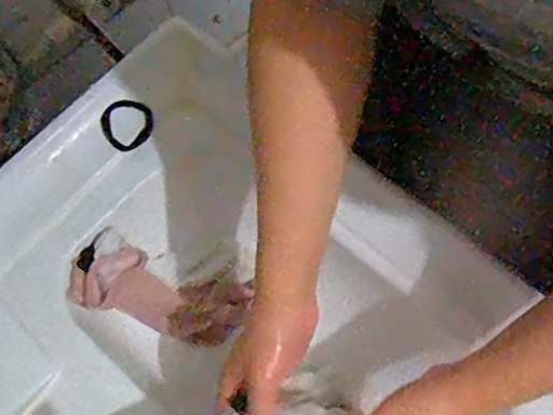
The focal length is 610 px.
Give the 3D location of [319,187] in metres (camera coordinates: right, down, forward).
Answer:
(0.029, -0.014, 0.418)

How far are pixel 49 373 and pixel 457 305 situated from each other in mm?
356

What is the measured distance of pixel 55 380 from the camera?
51.6 centimetres

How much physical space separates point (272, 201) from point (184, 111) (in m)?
0.22

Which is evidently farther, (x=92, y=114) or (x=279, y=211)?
(x=92, y=114)

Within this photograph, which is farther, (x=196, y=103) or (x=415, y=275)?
(x=196, y=103)

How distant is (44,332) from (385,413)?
0.30m

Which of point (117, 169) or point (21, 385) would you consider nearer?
point (21, 385)

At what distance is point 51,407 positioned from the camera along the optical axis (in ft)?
1.65

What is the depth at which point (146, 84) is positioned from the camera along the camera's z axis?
0.60 m

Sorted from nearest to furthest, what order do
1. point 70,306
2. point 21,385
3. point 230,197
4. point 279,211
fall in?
point 279,211
point 21,385
point 70,306
point 230,197

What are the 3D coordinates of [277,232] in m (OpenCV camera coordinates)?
(0.000, 0.018, 0.423)

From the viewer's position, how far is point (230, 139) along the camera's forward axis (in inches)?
24.10

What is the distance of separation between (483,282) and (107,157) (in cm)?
36.2

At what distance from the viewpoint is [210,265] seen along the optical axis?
23.76 inches

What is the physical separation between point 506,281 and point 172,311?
1.011 feet

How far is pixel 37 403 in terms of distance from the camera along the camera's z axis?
0.50 m

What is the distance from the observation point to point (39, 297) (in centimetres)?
53.9

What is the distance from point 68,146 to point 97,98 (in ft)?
0.18

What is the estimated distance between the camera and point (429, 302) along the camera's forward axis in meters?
0.53

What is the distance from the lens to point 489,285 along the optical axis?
516mm

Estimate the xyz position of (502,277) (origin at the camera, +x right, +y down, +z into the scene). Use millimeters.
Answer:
(187, 58, 512)

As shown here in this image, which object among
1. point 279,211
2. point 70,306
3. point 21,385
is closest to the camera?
point 279,211
